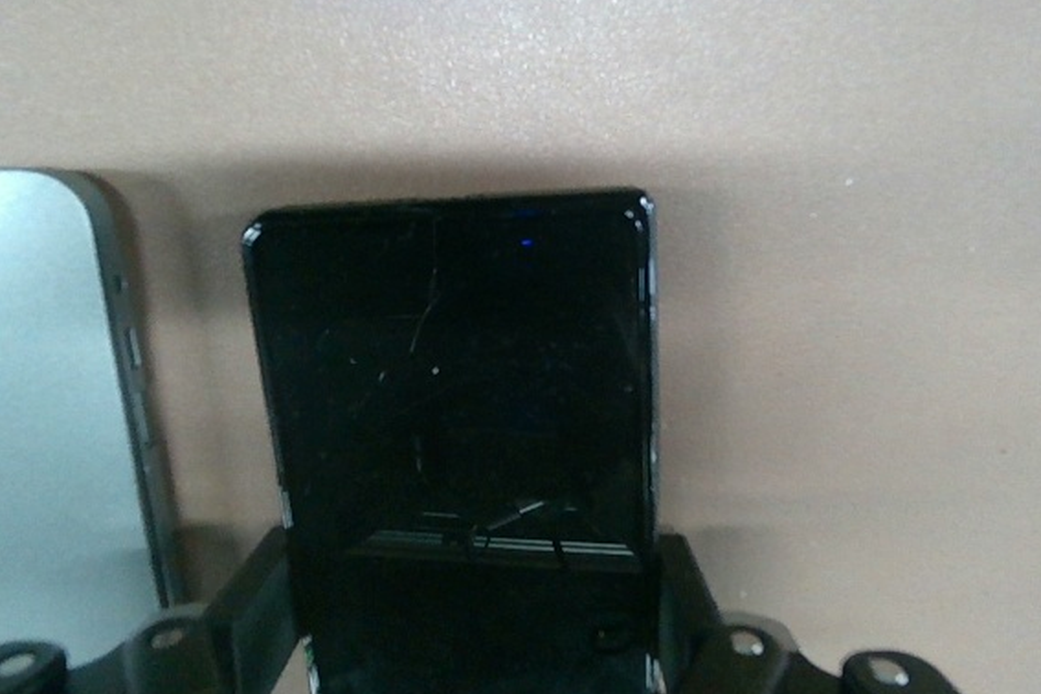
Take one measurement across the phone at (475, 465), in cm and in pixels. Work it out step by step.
True size ≈ 6.9 cm
Edges: (279, 470), (653, 461)
Size in the image = √((653 - 279)² + (470 - 461)²) = 374 px
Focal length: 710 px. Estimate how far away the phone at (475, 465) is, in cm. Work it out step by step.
Distance from the camera = focal length × true size / size in the image = 710 × 6.9 / 374 = 13.1 cm
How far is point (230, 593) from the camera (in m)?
0.12
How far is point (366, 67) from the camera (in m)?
0.13
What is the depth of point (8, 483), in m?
0.14
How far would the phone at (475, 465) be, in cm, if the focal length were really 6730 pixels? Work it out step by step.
Distance from the camera = focal length × true size / size in the image = 6730 × 6.9 / 374 = 124.2 cm
